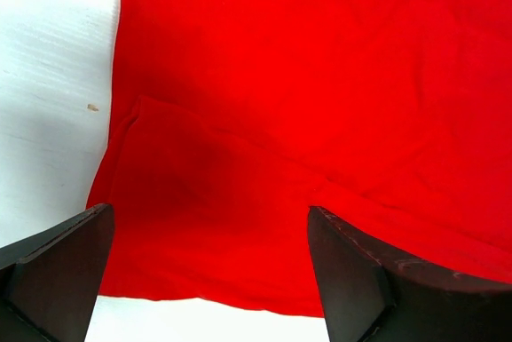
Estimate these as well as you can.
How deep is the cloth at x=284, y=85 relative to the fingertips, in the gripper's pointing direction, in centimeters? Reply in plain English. The approach depth from the fingertips to the cloth at x=284, y=85 is about 9.3 cm.
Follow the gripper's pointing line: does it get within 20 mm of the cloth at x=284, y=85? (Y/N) N
